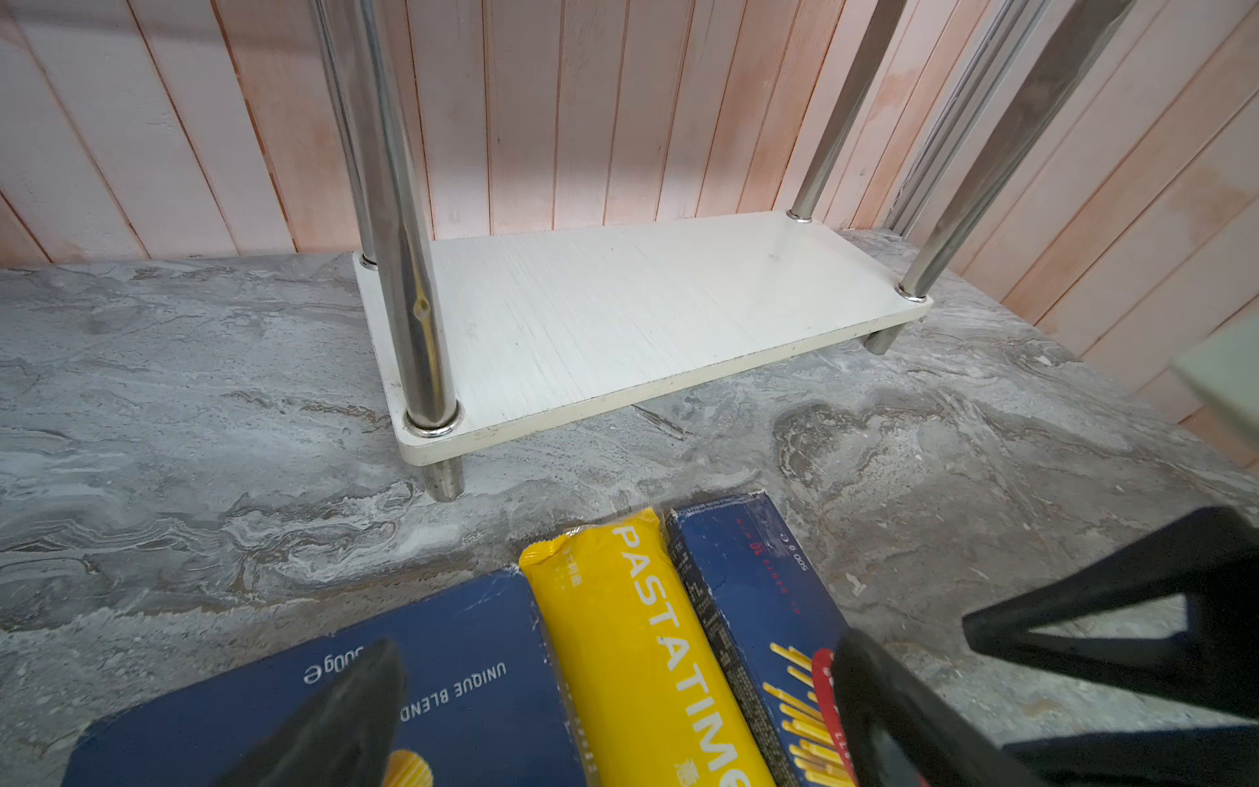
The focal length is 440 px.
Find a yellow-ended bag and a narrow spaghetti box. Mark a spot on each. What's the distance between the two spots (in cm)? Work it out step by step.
Yellow-ended bag: at (661, 719), depth ≈ 19.7 cm
Narrow spaghetti box: at (771, 618), depth ≈ 22.5 cm
Difference across the image ≈ 6.6 cm
Depth difference = 22.5 - 19.7 = 2.8 cm
Straight-line distance = √(difference across the image² + depth difference²) = √(6.6² + 2.8²) = 7.2 cm
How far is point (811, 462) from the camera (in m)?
0.357
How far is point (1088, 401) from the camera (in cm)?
49.1
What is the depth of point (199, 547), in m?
0.241
